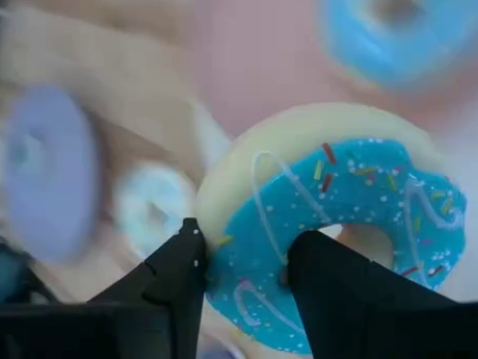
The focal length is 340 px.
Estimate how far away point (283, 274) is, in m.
0.090
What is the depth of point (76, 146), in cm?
35.8
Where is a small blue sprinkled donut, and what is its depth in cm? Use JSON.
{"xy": [333, 164], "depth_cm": 8.0}
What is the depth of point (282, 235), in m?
0.086
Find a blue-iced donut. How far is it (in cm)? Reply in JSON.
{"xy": [400, 27], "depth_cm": 16.1}
